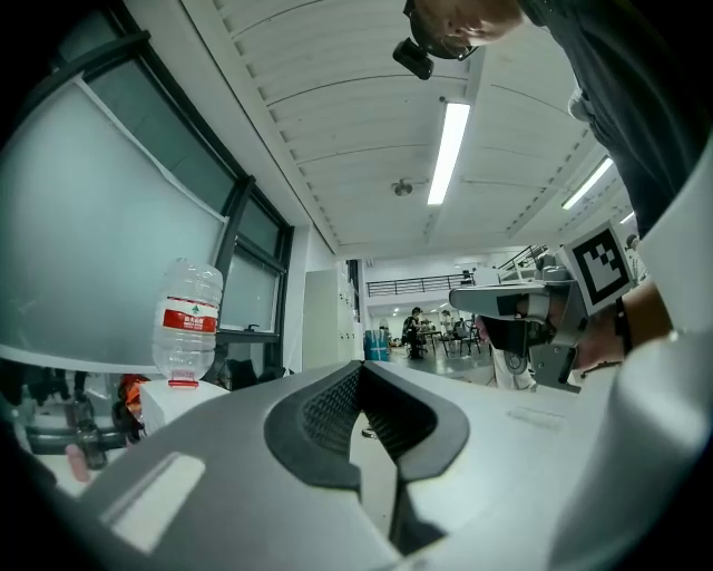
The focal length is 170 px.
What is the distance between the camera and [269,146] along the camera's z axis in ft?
3.880

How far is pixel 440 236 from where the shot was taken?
307.1 cm

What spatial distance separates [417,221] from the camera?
2.701 m

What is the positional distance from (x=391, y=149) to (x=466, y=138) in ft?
2.592

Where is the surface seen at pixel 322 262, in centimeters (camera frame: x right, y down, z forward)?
(-57.2, -29.4, 258.4)

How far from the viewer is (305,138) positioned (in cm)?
132.9

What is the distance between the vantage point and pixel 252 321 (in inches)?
56.56

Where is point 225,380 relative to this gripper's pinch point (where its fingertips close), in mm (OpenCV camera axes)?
(-1240, 867, 1067)

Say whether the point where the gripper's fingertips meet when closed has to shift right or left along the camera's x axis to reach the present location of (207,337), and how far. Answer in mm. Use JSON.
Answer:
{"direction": "left", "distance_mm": 524}

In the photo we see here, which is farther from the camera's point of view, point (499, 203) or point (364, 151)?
point (499, 203)

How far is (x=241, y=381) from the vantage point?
1285 millimetres

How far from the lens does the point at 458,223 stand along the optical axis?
8.613 ft

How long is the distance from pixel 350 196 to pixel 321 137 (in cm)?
89.0

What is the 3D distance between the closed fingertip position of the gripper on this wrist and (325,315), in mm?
1708

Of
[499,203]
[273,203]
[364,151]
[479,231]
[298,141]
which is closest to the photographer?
[298,141]

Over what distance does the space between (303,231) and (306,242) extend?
0.208 meters

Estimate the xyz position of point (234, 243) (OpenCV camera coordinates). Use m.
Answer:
(-1.031, -0.312, 1.191)

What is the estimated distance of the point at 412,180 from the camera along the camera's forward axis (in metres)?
1.883

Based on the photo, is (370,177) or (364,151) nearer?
(364,151)

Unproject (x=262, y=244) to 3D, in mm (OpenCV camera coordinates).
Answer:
(-1122, -425, 1773)

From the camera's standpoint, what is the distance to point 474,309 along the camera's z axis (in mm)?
156

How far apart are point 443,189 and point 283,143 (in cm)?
175.8

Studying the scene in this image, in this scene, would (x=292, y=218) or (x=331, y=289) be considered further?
(x=292, y=218)

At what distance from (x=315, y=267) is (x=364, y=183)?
129.1 centimetres

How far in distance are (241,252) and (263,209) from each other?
725 mm

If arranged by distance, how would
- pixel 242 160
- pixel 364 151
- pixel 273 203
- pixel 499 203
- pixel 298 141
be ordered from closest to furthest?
pixel 242 160 → pixel 298 141 → pixel 364 151 → pixel 273 203 → pixel 499 203

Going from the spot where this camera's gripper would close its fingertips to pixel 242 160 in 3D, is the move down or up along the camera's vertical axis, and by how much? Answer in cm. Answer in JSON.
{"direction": "up", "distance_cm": 118.9}
